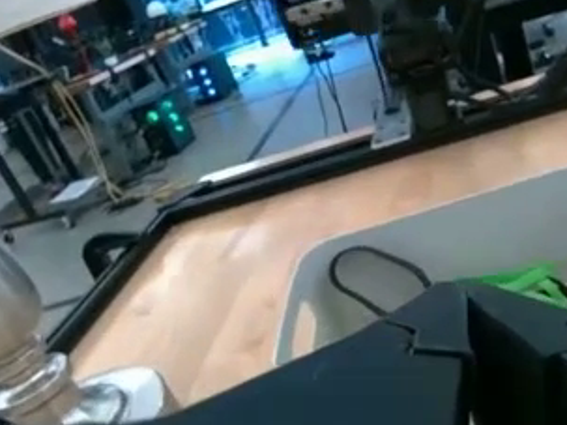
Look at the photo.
Seen from the camera, the spot at (229, 64) lies at a depth of four hundred forty-six centimetres.
From the viewpoint of this photo, the spot at (423, 124) is seventy centimetres away.
Along the camera's viewing axis, the spot at (341, 324) is thirty-eight centimetres out.
